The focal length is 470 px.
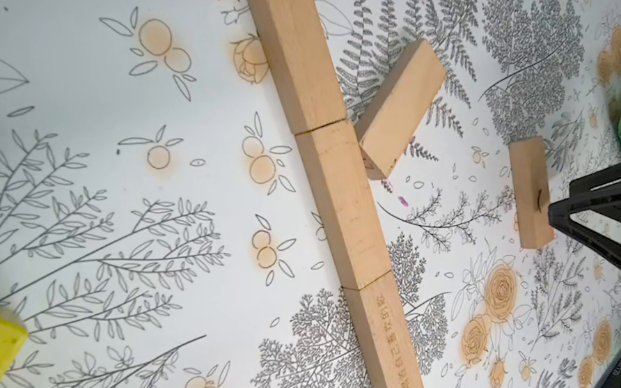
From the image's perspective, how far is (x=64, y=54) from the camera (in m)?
0.182

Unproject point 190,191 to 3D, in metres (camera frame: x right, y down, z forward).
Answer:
(-0.046, 0.000, 0.202)

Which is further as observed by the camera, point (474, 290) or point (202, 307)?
point (474, 290)

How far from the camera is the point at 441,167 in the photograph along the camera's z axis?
282 mm

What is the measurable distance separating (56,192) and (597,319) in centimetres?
43.0

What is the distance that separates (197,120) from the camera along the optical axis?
20.5 centimetres

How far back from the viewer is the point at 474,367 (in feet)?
0.968

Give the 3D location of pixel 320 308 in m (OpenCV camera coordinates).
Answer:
(0.006, 0.054, 0.232)

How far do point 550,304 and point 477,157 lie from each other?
0.473 ft

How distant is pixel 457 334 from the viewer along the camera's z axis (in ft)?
0.938

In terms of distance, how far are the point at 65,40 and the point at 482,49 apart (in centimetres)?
23.6

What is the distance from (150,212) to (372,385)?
5.49 inches

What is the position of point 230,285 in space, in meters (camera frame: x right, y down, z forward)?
(-0.033, 0.038, 0.208)

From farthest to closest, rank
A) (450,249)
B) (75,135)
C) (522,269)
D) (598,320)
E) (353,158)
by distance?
(598,320) → (522,269) → (450,249) → (353,158) → (75,135)

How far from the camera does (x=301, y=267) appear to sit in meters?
0.227

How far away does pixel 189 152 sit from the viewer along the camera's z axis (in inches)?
7.96

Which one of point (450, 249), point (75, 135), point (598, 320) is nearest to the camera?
point (75, 135)

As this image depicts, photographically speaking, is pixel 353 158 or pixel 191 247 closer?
pixel 191 247

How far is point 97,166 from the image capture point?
18.5cm

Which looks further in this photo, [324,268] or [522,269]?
[522,269]

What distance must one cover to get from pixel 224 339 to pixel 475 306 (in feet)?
0.569

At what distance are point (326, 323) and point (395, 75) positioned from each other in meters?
0.127

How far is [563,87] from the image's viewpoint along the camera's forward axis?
36.5 cm
